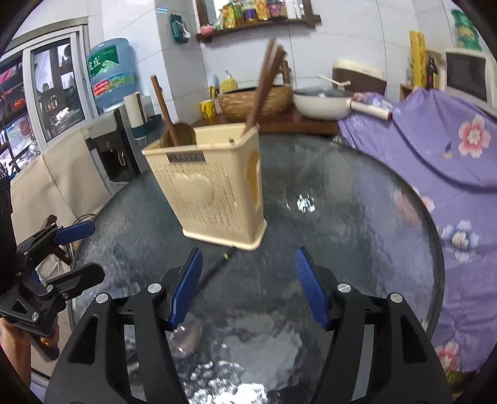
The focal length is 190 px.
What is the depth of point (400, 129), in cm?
49.3
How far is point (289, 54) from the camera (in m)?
0.882
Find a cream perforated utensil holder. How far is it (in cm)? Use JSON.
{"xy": [209, 181], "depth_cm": 20.8}
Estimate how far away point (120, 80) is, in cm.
66.9
